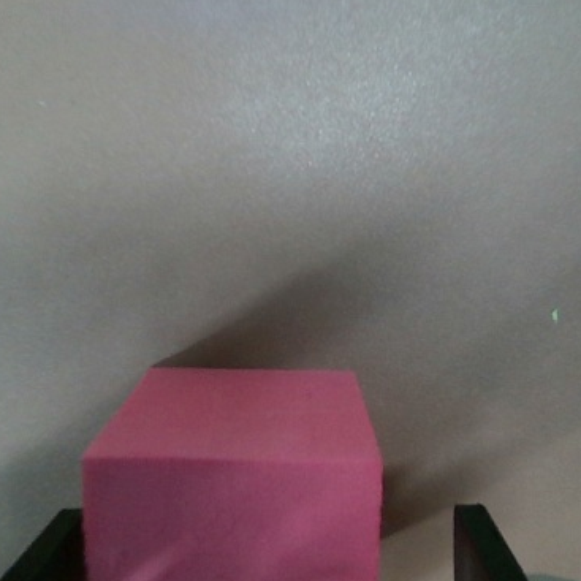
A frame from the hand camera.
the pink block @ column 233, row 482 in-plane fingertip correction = Left: 5mm; up: 28mm.
